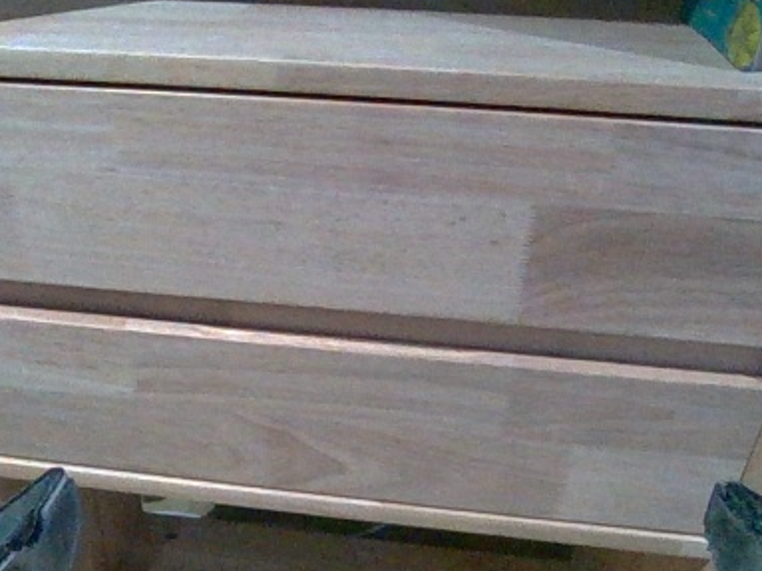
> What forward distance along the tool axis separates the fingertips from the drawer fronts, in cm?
35.1
